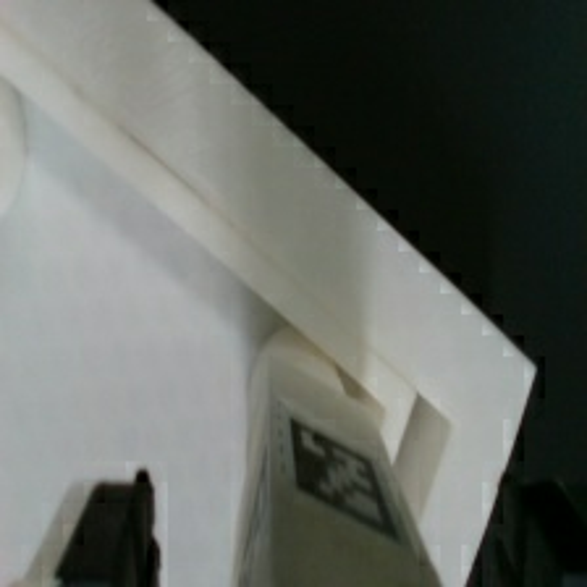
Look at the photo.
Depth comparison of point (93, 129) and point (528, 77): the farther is point (528, 77).
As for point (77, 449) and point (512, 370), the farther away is point (77, 449).
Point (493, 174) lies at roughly 143 mm from the camera.
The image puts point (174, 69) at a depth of 107 mm.
